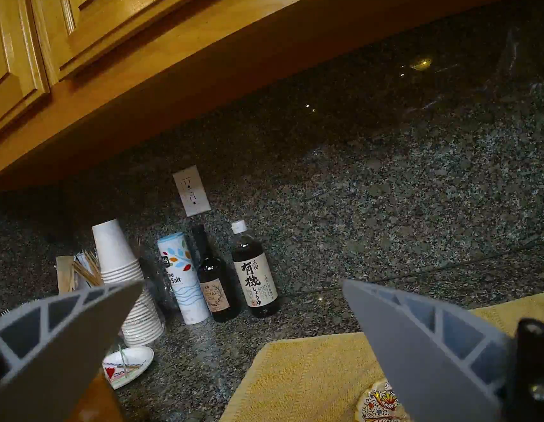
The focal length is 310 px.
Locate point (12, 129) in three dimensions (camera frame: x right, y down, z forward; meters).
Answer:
(-0.484, -0.152, 0.486)

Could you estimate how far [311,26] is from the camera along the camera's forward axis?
409 millimetres

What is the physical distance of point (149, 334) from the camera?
2.168 feet

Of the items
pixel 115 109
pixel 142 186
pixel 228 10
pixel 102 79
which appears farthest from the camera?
pixel 142 186

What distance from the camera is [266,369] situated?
455 mm

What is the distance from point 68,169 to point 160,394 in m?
0.589

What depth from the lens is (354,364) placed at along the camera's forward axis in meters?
0.408

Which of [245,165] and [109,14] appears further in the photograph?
[245,165]

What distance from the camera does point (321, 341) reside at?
48.9 cm

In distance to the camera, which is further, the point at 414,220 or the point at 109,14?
the point at 414,220

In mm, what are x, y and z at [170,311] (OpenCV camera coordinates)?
(-267, 272, 805)

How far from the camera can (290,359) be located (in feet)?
1.525

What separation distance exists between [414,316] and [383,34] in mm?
587

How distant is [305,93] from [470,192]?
1.201 ft

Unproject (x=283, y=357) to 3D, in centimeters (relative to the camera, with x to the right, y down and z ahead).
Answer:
(2.1, 22.7, 47.5)

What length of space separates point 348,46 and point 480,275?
1.550 ft

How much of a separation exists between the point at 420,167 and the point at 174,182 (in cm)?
53.3

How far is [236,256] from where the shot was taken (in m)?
0.625

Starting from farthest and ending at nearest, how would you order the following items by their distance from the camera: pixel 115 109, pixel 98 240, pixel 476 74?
pixel 98 240, pixel 476 74, pixel 115 109

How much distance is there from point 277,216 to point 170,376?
14.79 inches

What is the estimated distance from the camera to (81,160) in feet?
2.234

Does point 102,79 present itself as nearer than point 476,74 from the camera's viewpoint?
Yes

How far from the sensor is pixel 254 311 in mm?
645
